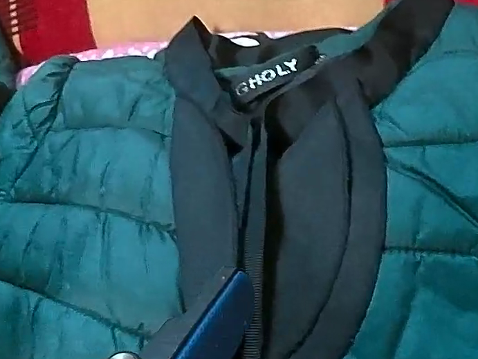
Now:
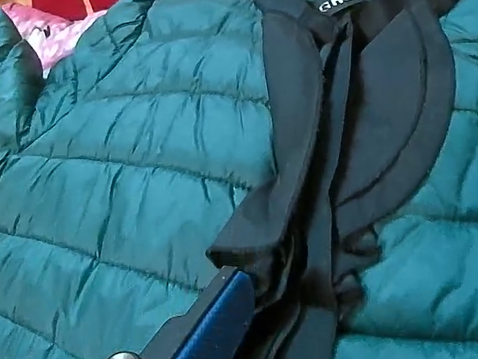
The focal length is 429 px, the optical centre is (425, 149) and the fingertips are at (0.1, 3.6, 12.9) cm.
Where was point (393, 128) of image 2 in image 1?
[313, 275]
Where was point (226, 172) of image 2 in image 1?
[135, 322]
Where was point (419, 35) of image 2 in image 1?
[345, 140]
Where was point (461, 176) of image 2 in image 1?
[392, 342]
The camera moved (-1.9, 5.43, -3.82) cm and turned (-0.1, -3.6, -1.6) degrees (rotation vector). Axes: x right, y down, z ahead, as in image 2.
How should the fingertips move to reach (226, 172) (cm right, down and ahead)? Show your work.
In image 1: (135, 322)
Lens distortion: too large to triangulate
Estimated depth ~ 17.6 cm
Right of the camera ~ -8.8 cm
Down from the camera ~ 1.0 cm
Offset = (right, down, depth) - fingertips = (-8.8, 1.0, 17.6) - (0.1, 3.6, 12.9) = (-8.9, -2.6, 4.7) cm
Between the fingers? no
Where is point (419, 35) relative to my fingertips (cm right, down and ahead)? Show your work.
In image 1: (345, 140)
Lens distortion: small
With the camera's turn undone = (345, 140) rotated by (0.1, 3.6, 1.6) degrees = (373, 138)
Shift in y = 138 - 35 = 103 px
Pixels from centre = 138 - 149 = -11 px
Depth = (focal length * move down - pixels from centre * move ahead) / shift = (429 * 5.43 - (-11) * (-3.82)) / 103 = (2329.47 - 42.02) / 103 = 2287.45 / 103 = 22.2 cm
Right of the camera ~ -0.3 cm
Down from the camera ~ -6.1 cm
Offset = (right, down, depth) - fingertips = (-0.3, -6.1, 22.2) - (0.1, 3.6, 12.9) = (-0.4, -9.7, 9.3) cm
Between the fingers? no
